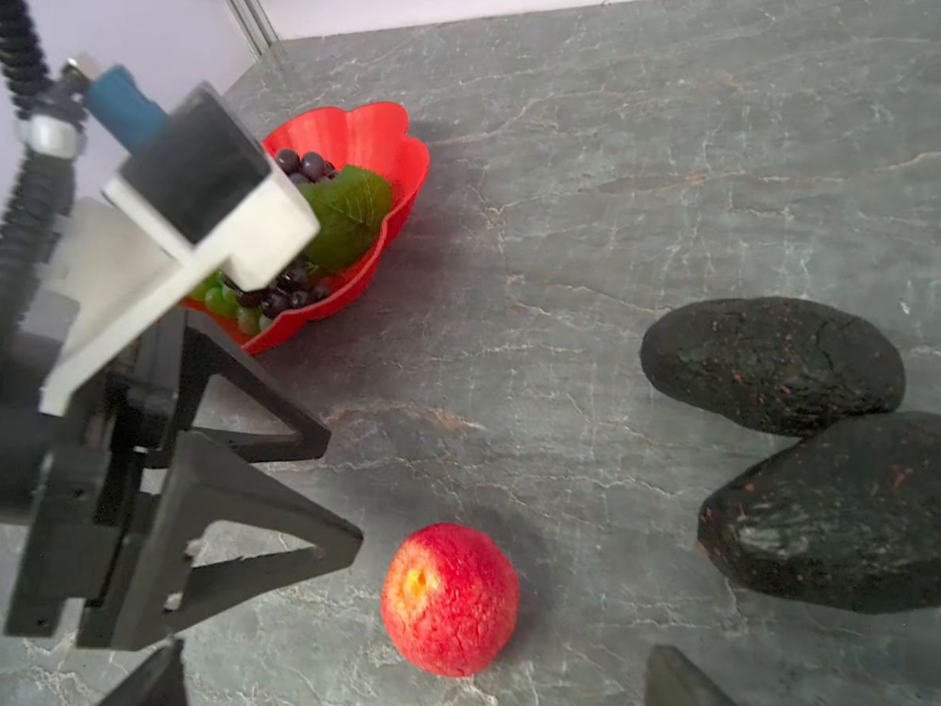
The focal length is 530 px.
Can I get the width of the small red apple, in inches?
Close to 2 in.

